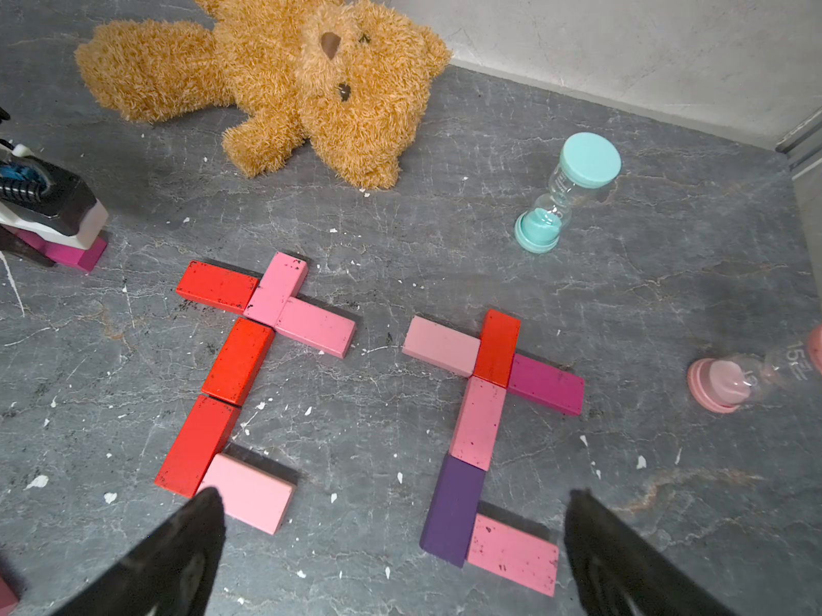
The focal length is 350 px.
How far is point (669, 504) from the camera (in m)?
0.27
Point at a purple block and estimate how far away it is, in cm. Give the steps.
Location: (446, 535)
Opposite edges: (430, 504), (475, 517)
Apparent size = sqrt((475 - 430)^2 + (517 - 504)^2) = 47 px
Real size: about 3.2 cm
Distance from the camera = focal length * real size / apparent size = 350 * 3.2 / 47 = 23.8 cm
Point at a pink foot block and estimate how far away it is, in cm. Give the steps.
Location: (436, 345)
Opposite edges: (407, 334), (476, 359)
Apparent size = sqrt((476 - 407)^2 + (359 - 334)^2) = 73 px
Real size: about 6.0 cm
Distance from the camera = focal length * real size / apparent size = 350 * 6.0 / 73 = 28.8 cm
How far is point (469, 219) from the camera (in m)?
0.35
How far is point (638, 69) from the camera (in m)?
0.41
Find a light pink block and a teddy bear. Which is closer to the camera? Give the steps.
Light pink block: at (508, 553), depth: about 23.6 cm
Teddy bear: at (327, 69), depth: about 27.6 cm
Compare the depths: 23.6 < 27.6
Answer: light pink block
